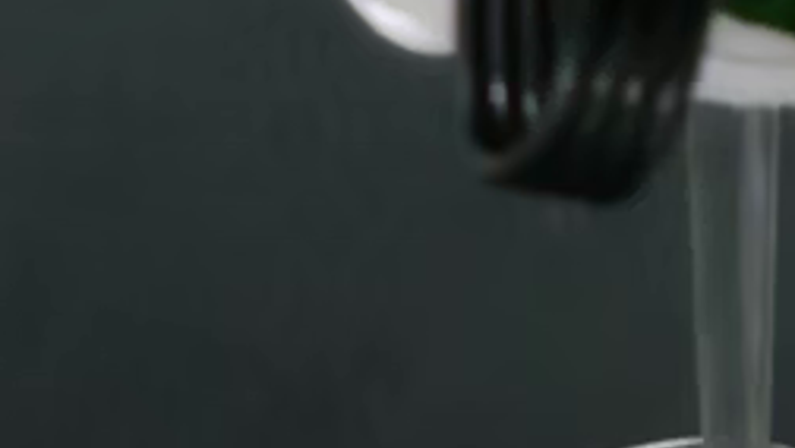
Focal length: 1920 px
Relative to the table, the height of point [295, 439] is 0.0 centimetres.
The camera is 30.9 centimetres above the table.
